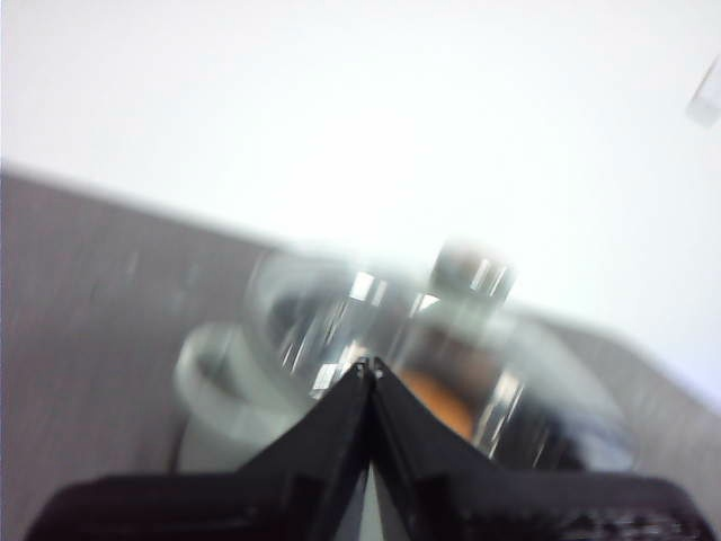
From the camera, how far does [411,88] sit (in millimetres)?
797

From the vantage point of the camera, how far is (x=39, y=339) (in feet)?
1.27

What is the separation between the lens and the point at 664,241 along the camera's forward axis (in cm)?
109.3

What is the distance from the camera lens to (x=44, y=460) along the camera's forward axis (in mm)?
296

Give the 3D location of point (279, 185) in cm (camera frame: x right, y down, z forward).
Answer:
(-13.9, -13.4, 79.7)

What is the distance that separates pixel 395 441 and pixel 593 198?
102.0 centimetres

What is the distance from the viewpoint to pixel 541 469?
12.09 inches

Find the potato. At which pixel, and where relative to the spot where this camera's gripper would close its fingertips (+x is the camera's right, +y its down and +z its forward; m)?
[442, 404], offset (0.049, 0.062, 0.210)

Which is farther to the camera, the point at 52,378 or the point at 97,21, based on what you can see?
the point at 97,21

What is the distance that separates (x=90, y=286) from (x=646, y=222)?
1018 millimetres

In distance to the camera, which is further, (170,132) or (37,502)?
(170,132)

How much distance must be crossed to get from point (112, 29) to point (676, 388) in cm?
107.4

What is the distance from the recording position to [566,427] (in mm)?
320

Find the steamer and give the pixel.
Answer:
(227,395)

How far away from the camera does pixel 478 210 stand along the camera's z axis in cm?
93.2

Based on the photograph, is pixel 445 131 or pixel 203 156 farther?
pixel 445 131

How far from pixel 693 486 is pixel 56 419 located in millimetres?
650

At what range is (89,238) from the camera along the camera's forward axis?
1.878 feet

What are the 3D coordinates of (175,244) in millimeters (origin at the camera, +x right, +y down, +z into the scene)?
(-245, -34, 649)
